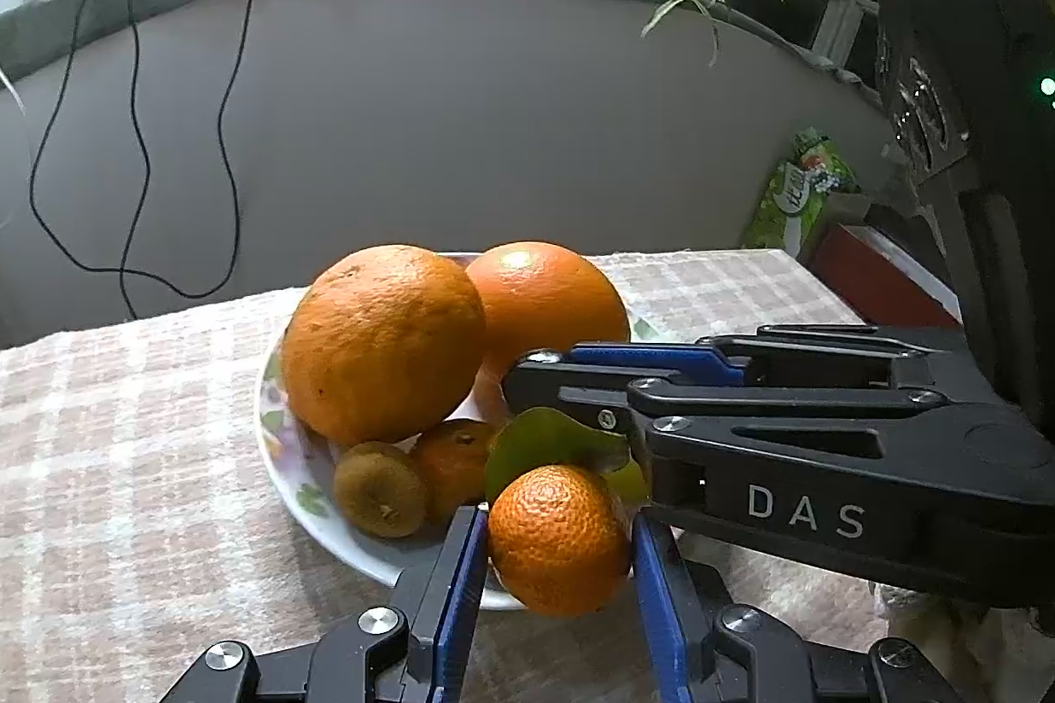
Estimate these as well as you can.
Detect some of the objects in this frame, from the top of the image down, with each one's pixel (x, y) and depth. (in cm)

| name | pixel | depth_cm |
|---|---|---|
| green snack bag | [793, 198] | 78.1 |
| large orange citrus fruit | [534, 295] | 19.1 |
| large orange citrus fruit | [386, 343] | 14.2 |
| white floral plate | [300, 463] | 15.6 |
| brown kiwi | [378, 488] | 13.8 |
| large orange citrus fruit | [559, 543] | 10.8 |

